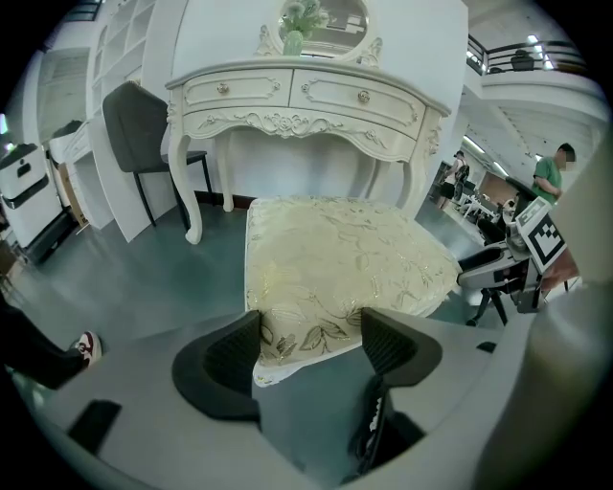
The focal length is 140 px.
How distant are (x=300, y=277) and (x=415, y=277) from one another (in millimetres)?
110

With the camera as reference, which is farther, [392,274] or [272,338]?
[392,274]

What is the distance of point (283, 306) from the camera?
0.287ft

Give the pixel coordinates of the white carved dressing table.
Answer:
(307, 97)

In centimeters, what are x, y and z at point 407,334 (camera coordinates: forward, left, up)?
(4.8, -4.1, -3.9)

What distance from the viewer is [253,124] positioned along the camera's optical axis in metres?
0.346

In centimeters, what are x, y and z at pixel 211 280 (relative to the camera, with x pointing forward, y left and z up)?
(60.1, 47.1, -18.4)

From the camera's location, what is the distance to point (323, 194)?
925 mm

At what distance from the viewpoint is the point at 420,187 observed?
0.402 m

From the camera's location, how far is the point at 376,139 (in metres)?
0.338

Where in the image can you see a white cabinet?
(23, 190)

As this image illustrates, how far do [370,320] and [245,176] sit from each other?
1.028 metres

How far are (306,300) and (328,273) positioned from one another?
0.087 feet

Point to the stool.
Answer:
(335, 268)

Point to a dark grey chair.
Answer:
(144,133)

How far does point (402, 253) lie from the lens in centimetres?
13.3

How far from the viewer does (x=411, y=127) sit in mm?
303

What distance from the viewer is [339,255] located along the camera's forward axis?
11.8cm

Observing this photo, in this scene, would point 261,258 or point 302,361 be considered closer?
point 302,361

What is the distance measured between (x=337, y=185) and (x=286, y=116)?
0.599 meters
